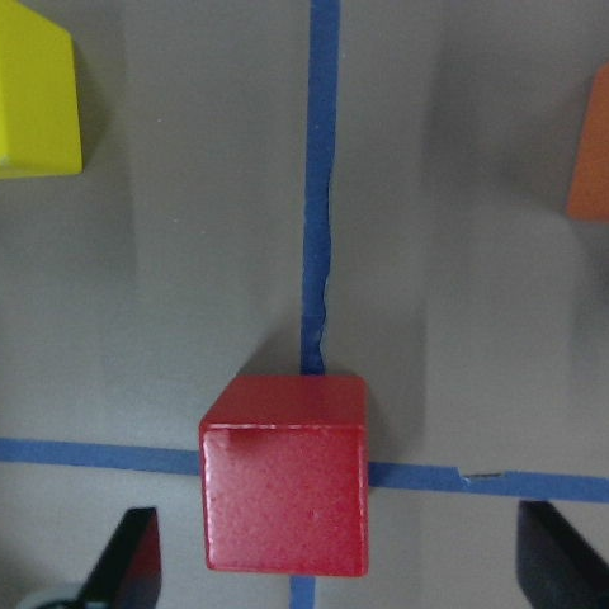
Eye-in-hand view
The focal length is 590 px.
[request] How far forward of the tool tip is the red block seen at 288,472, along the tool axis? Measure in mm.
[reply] 14
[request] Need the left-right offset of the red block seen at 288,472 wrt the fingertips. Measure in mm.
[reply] left 13
